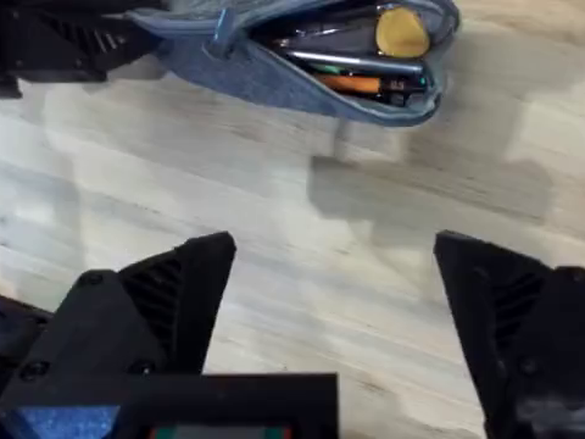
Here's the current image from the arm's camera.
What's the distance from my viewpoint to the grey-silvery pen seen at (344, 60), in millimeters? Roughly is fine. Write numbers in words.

three hundred sixteen millimetres

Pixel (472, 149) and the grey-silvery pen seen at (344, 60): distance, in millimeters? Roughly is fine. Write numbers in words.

one hundred twenty-six millimetres

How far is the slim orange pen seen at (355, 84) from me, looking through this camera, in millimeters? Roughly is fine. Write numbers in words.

three hundred nineteen millimetres

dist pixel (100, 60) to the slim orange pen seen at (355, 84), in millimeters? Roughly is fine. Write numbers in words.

one hundred seventy-four millimetres

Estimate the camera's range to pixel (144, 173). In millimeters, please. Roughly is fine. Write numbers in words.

four hundred twenty-eight millimetres

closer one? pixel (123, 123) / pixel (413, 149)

pixel (413, 149)

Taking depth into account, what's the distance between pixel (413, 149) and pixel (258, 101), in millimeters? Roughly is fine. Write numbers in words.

one hundred thirty millimetres

